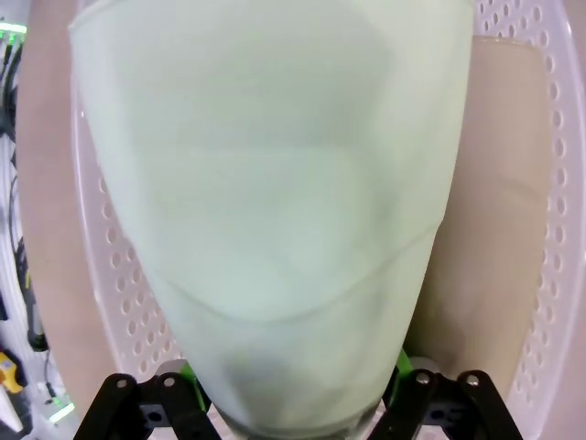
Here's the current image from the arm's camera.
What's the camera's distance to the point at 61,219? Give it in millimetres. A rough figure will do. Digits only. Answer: 235
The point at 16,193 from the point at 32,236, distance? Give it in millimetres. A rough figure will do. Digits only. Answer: 55
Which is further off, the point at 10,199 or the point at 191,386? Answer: point at 10,199
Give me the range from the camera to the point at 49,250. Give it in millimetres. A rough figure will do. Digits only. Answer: 247
